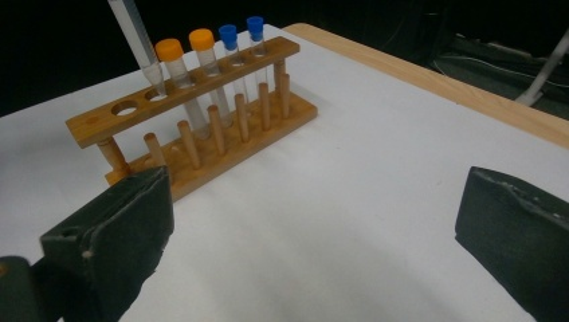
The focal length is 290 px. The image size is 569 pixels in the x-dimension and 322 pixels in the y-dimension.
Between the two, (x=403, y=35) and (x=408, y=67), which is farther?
(x=403, y=35)

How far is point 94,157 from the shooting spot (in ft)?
1.08

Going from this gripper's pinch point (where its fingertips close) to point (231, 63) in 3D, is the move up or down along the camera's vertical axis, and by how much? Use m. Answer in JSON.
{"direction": "up", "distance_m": 0.106}

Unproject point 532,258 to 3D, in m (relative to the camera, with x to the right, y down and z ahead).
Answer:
(0.056, 0.022, 0.065)

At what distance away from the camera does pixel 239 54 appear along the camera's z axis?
0.30 metres

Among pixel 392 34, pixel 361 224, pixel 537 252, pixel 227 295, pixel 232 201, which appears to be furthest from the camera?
pixel 392 34

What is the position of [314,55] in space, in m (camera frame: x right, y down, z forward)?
(0.052, -0.178, 0.495)

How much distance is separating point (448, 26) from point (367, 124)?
1.58 meters

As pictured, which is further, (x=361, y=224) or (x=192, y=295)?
(x=361, y=224)

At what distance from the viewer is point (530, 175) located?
0.970ft

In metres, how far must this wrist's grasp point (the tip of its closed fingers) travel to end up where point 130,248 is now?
0.07

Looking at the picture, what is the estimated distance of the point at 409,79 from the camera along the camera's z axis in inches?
18.49

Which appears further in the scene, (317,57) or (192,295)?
(317,57)

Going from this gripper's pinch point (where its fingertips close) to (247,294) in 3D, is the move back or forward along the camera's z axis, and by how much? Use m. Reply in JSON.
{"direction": "forward", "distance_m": 0.108}

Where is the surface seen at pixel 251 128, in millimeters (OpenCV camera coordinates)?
(-37, -37, 337)

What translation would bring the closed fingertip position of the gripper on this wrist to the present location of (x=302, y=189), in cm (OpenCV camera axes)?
(1.0, 2.3, 17.8)

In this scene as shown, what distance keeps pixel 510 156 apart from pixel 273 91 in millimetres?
284

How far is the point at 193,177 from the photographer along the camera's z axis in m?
0.29

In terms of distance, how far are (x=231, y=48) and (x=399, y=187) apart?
21.5 centimetres

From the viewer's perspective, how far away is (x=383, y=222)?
26.2 centimetres

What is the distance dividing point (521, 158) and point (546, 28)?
1.93 meters

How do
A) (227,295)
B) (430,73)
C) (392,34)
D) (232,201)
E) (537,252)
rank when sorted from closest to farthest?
(537,252) → (227,295) → (232,201) → (430,73) → (392,34)

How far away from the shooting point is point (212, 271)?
0.23m

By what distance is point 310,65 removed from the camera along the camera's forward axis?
1.550ft

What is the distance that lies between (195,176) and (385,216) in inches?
7.29

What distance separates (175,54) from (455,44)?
2.12 m

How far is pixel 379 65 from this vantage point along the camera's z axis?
0.51 metres
